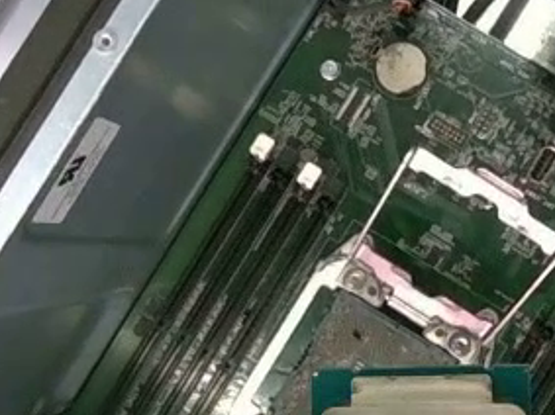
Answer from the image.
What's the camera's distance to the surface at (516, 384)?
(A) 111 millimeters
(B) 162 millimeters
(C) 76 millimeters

B

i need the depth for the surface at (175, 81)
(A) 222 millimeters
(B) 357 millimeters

A

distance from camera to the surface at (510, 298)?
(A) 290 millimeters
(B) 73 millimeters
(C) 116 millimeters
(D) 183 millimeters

A

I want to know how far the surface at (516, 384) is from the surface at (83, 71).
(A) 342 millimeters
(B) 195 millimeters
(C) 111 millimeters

C

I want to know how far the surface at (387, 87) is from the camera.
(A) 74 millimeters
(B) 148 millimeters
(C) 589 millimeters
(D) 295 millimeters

D

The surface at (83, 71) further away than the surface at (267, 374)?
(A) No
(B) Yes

A

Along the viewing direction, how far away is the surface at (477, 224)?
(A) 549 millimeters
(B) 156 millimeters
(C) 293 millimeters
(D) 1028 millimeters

C

